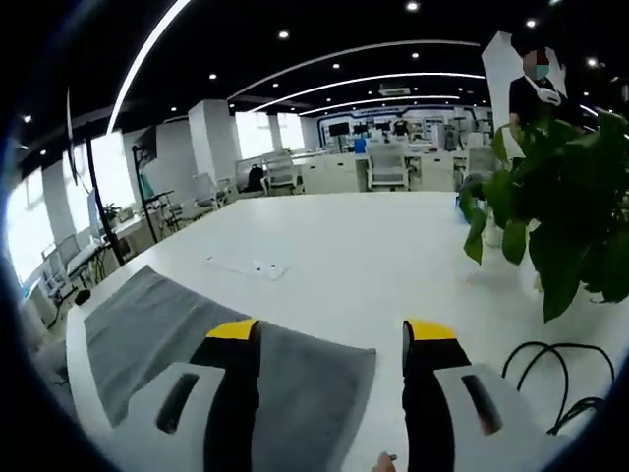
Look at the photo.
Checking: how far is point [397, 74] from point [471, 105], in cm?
It's about 291.3 cm.

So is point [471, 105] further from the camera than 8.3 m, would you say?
No

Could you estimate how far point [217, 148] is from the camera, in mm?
Roughly 3923 mm from the viewpoint.

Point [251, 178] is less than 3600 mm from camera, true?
Yes

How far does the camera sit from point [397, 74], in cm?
373.3 cm or so.

